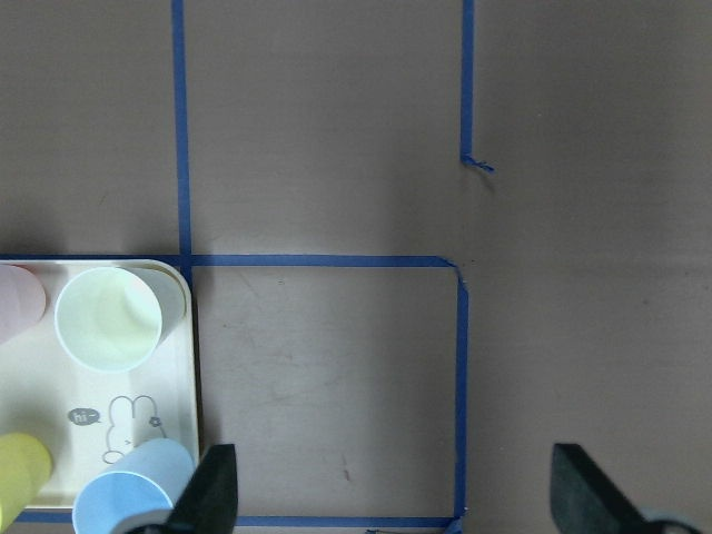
How far forward is the pink cup near column 23, row 299, measured from the fingertips along where the gripper points?

approx. 256 millimeters

What is the current distance between the fingertips and the yellow cup near column 26, row 462?

approx. 414 millimeters

The pink cup near column 23, row 299 sideways from the fingers: how far?

283 millimeters to the left

